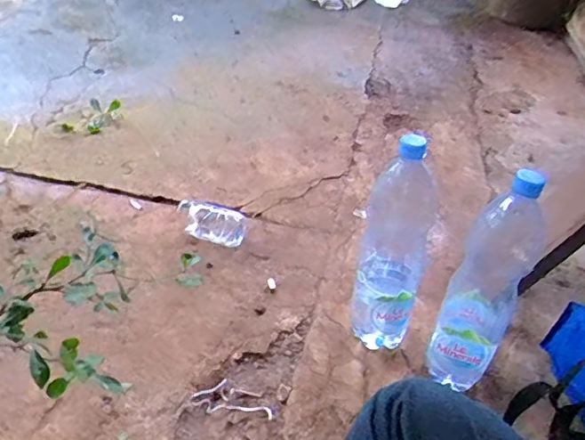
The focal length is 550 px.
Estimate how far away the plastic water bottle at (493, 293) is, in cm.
71.1
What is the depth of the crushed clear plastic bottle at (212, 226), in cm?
101.5
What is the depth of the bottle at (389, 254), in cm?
77.0
